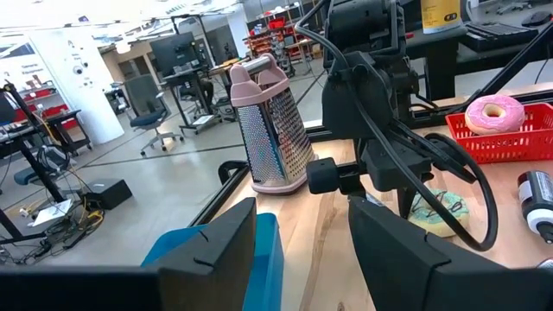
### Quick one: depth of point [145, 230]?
~7.7 ft.

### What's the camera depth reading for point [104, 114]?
~17.1 ft.

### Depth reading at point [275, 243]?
~1.1 ft.

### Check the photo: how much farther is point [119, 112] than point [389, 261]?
~18.0 ft.

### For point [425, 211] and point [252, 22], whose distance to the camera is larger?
Point [252, 22].

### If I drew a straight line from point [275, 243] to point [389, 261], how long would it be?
~0.9 ft.

